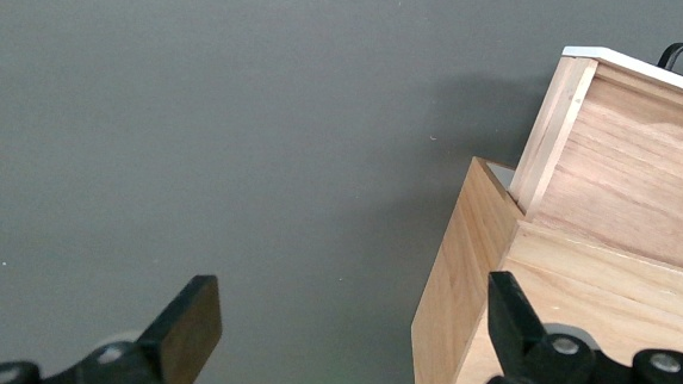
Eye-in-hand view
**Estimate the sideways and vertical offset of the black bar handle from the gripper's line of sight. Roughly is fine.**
Roughly 0.26 metres to the right and 0.11 metres up.

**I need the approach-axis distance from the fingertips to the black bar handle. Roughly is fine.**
Roughly 0.25 metres ahead of the tips.

